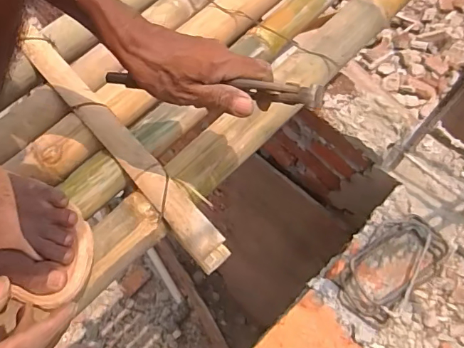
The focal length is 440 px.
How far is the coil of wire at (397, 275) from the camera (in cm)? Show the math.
Edge pixels: (348, 310), (432, 226)
Actual span ≈ 13.9 cm
Span in pixels = sqrt((432 - 348)^2 + (310 - 226)^2) = 119 px
Distance = focal length * actual span / span in pixels = 440 * 13.9 / 119 = 51.4 cm
